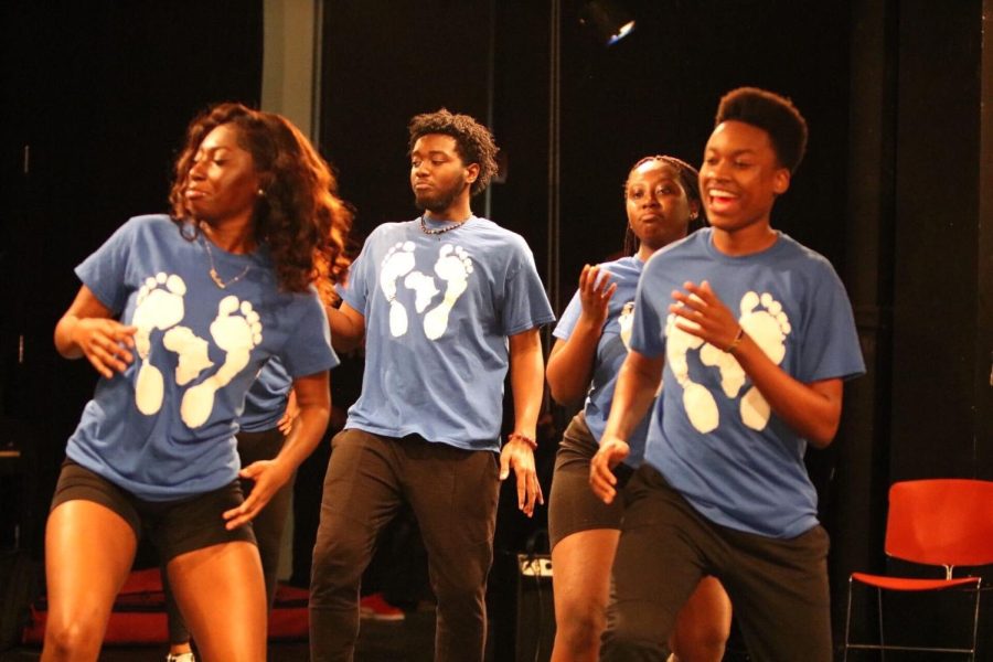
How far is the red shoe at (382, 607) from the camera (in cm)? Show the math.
Edge pixels: (359, 608), (404, 612)
Real span across the view ≈ 23.4 cm
Apparent span = √((404 − 359)² + (612 − 608)²) = 45 px
Focal length ≈ 1320 px
Distance = focal length × real span / apparent span = 1320 × 23.4 / 45 = 686.4 cm
